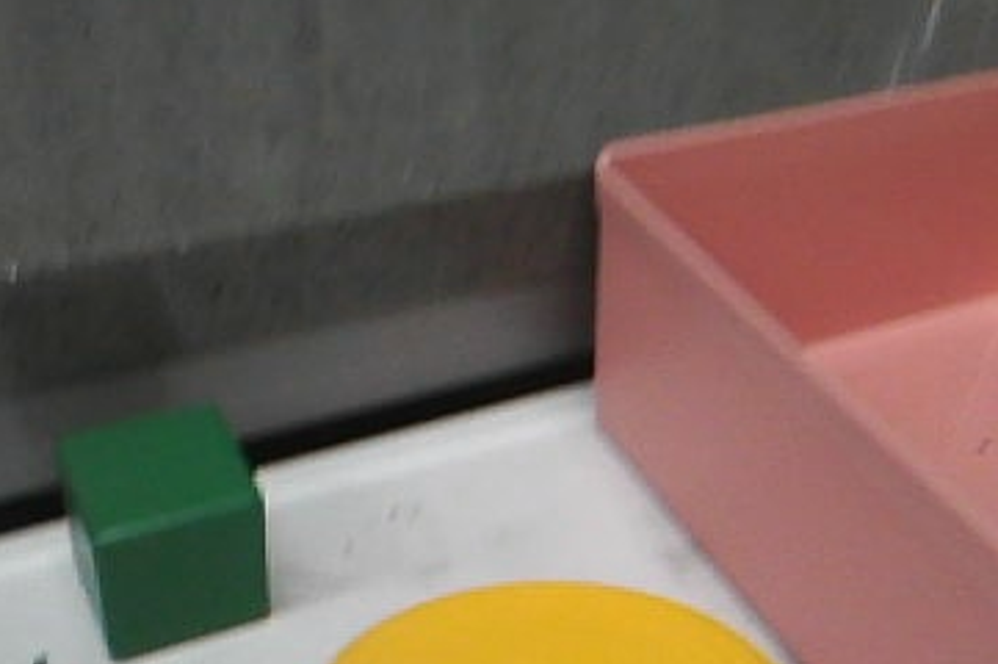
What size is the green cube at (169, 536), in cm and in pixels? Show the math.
Real span: about 6.7 cm
Edge pixels: (136, 419), (198, 634)
Span in pixels = sqrt((198 - 136)^2 + (634 - 419)^2) = 224 px
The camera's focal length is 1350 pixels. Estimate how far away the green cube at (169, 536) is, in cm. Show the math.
Distance from the camera = focal length * real span / span in pixels = 1350 * 6.7 / 224 = 40.4 cm
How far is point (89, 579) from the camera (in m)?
0.394
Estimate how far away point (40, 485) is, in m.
0.436
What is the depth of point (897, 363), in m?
0.555
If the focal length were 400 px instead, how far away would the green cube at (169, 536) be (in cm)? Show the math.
Distance from the camera = focal length * real span / span in pixels = 400 * 6.7 / 224 = 12.0 cm
